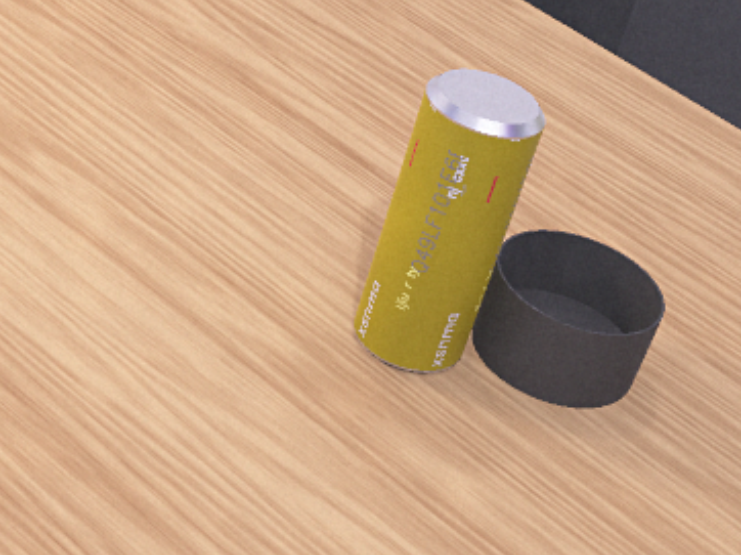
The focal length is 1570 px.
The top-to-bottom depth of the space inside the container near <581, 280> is 35 mm.
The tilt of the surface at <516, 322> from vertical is 0 deg.
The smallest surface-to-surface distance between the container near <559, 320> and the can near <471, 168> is 7 mm.
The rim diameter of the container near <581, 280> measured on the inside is 81 mm.
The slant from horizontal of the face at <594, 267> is 90 deg.
